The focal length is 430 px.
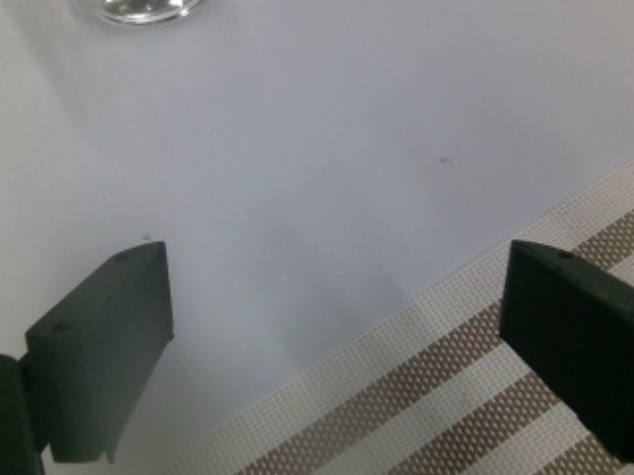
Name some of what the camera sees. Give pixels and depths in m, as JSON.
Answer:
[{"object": "striped placemat", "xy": [512, 396], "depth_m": 0.135}]

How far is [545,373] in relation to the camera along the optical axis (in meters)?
0.085

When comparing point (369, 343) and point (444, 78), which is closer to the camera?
point (369, 343)

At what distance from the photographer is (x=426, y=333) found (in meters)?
0.140

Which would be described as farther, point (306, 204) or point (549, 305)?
point (306, 204)

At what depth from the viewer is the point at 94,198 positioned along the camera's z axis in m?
0.151

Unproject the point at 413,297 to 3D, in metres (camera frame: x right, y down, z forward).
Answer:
(0.031, 0.020, 0.143)

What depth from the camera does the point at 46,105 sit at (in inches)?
6.38

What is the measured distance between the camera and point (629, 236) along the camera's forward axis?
0.151 meters

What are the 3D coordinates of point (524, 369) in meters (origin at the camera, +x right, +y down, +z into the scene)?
(0.065, 0.041, 0.137)

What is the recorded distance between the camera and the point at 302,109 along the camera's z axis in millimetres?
164

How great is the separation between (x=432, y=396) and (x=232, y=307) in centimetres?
6.9

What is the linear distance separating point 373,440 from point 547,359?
0.215ft

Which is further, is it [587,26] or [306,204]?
[587,26]

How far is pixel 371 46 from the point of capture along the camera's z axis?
0.173 m

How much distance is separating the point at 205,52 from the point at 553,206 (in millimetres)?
144

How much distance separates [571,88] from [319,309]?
12.9 centimetres

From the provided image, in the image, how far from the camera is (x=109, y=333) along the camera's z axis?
0.070 meters
